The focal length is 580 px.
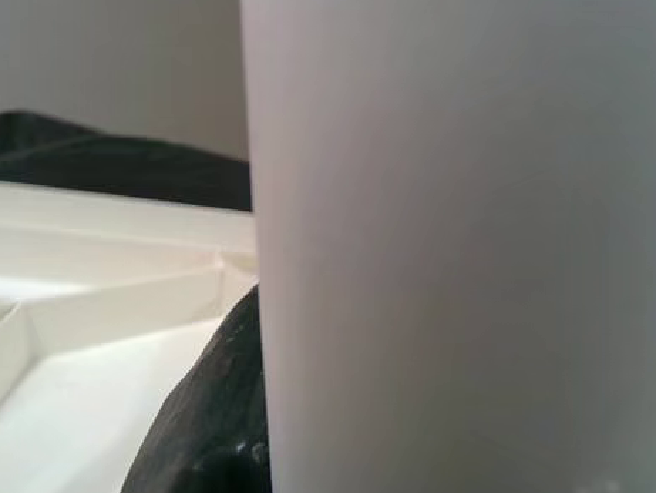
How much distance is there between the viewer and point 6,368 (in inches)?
11.13

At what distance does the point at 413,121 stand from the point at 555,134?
1.2 centimetres

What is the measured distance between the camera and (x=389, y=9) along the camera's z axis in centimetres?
4.5

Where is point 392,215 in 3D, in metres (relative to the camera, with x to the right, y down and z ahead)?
(0.006, -0.003, 0.050)

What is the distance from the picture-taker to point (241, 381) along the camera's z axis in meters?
0.067

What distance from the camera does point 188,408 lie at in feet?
0.220

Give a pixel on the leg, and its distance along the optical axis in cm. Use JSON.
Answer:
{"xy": [515, 215], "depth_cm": 4.8}

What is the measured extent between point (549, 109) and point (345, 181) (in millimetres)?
19

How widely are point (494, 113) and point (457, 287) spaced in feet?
0.052

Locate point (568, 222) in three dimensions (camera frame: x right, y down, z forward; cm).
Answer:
(2.1, -0.2, 4.8)

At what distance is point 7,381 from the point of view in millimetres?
284

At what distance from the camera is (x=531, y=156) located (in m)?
0.046

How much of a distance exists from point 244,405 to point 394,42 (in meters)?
0.042

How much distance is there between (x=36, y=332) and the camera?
302mm

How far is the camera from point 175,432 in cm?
6.5
